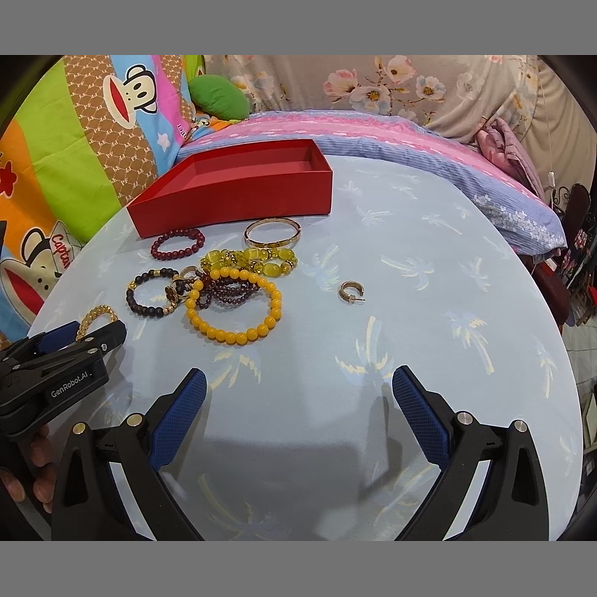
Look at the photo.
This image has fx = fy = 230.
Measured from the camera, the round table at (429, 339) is 139 millimetres away.
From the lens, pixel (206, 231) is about 231 millimetres away.
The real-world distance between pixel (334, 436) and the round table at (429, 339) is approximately 90 millimetres.
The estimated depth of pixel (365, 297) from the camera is 165 millimetres.
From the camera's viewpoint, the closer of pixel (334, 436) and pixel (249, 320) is pixel (334, 436).
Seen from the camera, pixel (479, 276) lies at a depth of 177 millimetres.
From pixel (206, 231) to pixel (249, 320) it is 138 millimetres.
